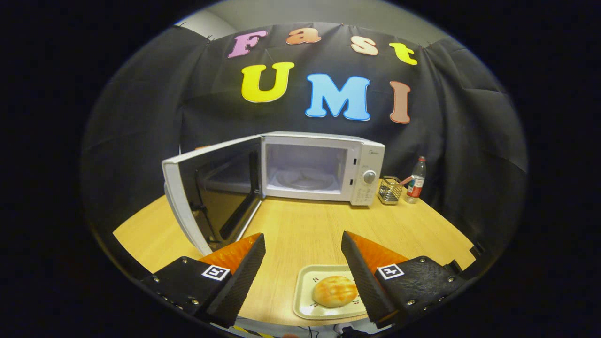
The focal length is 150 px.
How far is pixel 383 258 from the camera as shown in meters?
0.083

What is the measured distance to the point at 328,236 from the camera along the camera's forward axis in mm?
351

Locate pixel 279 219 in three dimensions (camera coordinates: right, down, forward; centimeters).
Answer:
(-7.1, 14.5, 41.3)

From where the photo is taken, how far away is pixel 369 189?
18.22 inches

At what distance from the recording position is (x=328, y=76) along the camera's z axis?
2.139 ft

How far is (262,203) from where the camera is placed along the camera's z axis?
492 millimetres

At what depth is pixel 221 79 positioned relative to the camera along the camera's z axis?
654 millimetres

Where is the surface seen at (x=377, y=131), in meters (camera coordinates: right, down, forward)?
(0.387, -0.268, 0.721)

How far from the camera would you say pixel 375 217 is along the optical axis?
0.432 metres

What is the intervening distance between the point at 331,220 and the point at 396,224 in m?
0.210

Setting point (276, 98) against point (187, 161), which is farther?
point (276, 98)

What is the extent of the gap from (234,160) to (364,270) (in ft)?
0.982

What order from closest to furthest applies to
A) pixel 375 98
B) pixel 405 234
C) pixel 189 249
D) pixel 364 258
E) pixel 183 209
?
pixel 364 258 → pixel 183 209 → pixel 189 249 → pixel 405 234 → pixel 375 98

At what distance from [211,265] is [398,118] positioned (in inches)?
37.23

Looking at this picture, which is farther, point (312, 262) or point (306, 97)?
point (306, 97)

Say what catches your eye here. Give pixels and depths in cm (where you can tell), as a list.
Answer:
- small pale tray (304,293)
- water bottle (416,180)
- wooden table (300,225): 39.4 cm
- wire basket (390,190)
- white microwave (324,166)
- round golden bun (334,290)

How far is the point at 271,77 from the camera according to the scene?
2.202ft

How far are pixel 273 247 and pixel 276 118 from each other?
697mm
